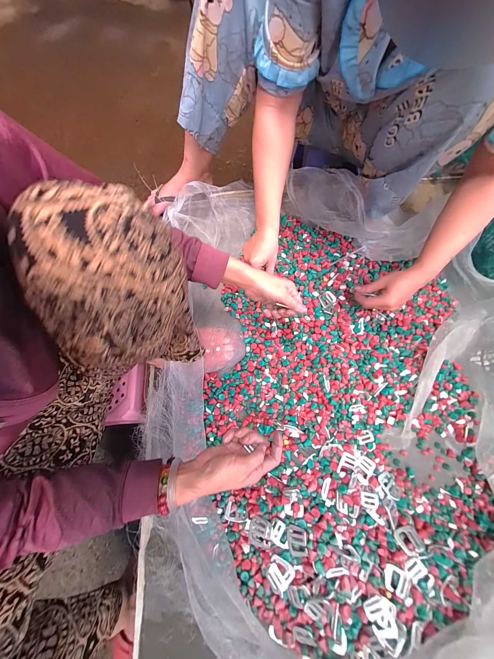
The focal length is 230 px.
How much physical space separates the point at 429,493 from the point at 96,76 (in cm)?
242.7

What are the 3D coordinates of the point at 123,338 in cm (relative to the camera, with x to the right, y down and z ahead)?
(-10.1, 0.8, 18.5)

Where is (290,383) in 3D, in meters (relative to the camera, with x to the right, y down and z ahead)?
(0.095, 0.119, 0.500)

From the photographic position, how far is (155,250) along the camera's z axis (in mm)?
155

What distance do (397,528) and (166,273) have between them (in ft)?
1.828

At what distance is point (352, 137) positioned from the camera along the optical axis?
513 millimetres

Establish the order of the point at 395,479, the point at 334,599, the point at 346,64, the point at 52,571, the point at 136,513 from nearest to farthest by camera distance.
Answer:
1. the point at 136,513
2. the point at 346,64
3. the point at 334,599
4. the point at 395,479
5. the point at 52,571

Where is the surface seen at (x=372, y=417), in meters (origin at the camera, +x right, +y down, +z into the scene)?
(0.262, 0.183, 0.475)

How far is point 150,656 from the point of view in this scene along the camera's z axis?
389 mm

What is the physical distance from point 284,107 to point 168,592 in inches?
33.61

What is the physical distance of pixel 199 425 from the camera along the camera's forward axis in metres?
0.471

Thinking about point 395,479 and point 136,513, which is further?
point 395,479

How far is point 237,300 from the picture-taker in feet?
1.863

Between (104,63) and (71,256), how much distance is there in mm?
2102

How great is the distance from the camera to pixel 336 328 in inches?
20.21

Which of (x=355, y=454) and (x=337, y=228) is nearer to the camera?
(x=355, y=454)

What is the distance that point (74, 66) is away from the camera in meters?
1.381

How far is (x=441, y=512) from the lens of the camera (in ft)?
1.420

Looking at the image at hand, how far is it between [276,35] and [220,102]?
6.69 inches

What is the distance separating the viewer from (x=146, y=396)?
1.689ft

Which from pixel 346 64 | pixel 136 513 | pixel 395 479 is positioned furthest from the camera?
pixel 395 479

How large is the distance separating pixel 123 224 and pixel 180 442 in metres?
0.453

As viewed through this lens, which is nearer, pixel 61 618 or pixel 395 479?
pixel 61 618
